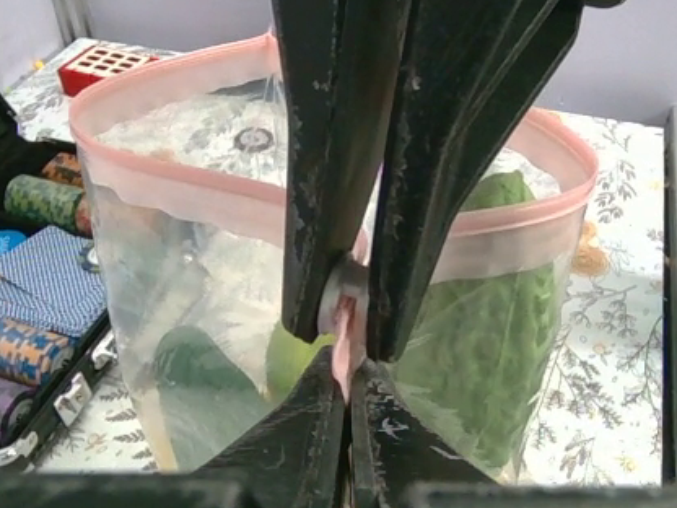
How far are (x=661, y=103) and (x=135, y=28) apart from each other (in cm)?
64.1

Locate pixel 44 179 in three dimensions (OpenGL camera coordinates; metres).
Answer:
(-0.250, 0.063, -0.604)

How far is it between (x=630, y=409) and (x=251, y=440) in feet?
1.444

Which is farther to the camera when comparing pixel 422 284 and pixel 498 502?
pixel 422 284

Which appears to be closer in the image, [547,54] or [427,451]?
[427,451]

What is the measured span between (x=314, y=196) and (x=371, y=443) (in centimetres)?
3.8

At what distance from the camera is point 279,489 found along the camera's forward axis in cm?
7.5

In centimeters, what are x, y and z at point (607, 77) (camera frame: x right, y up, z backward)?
(29.4, 19.2, -75.8)

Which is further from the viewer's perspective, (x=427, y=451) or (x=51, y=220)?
(x=51, y=220)

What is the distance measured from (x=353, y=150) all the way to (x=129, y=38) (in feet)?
2.941

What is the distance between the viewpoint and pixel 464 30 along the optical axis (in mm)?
89

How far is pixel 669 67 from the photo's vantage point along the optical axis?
731mm

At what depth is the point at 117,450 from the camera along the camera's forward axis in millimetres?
458

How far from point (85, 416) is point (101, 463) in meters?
0.041

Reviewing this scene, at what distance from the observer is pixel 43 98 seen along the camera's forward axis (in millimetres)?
793

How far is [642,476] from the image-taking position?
433 mm

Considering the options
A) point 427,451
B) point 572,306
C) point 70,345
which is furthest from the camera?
point 572,306

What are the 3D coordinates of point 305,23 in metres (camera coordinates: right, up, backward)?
(-0.004, 0.031, -0.095)

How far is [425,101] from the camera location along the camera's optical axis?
9.5 centimetres

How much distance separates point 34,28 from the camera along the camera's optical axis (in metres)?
0.863

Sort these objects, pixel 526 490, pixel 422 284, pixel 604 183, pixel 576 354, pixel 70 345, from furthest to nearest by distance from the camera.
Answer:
pixel 604 183, pixel 576 354, pixel 70 345, pixel 422 284, pixel 526 490

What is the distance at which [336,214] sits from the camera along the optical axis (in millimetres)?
109

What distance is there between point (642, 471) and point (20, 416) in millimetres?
394
